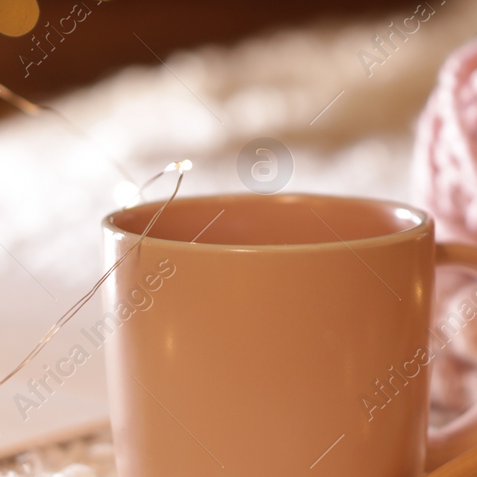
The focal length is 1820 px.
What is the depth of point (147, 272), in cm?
45.2
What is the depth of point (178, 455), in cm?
44.8
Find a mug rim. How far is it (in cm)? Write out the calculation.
Location: (275, 245)
Edges: (102, 226), (432, 223)
Span in the image = √((432 − 102)² + (226 − 223)²) = 330 px
Actual span ≈ 8.5 cm
Distance = focal length × actual span ÷ span in the image = 1820 × 8.5 ÷ 330 = 46.9 cm
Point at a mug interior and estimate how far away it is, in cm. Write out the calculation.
Location: (272, 220)
Edges: (105, 220), (427, 220)
Span in the image = 427 − 105 = 322 px
Actual span ≈ 8.9 cm
Distance = focal length × actual span ÷ span in the image = 1820 × 8.9 ÷ 322 = 50.3 cm
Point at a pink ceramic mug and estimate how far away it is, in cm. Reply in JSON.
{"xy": [288, 361], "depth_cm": 44.6}
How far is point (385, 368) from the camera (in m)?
0.458
